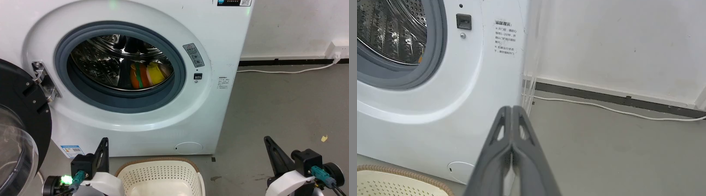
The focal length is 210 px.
Now determine: the spot at pixel (597, 195) or the spot at pixel (442, 65), which is farther from the camera? The spot at pixel (597, 195)
Now determine: the spot at pixel (362, 184) or the spot at pixel (369, 144), which is farther from the camera? The spot at pixel (369, 144)
Now determine: the spot at pixel (515, 89) or the spot at pixel (606, 143), which is farther from the camera? The spot at pixel (606, 143)
Find out if the spot at pixel (412, 55) is farther than 30 inches from the camera
(yes/no) No
From the spot at pixel (515, 89), how far is the spot at pixel (362, 184)? Round it. 18 inches
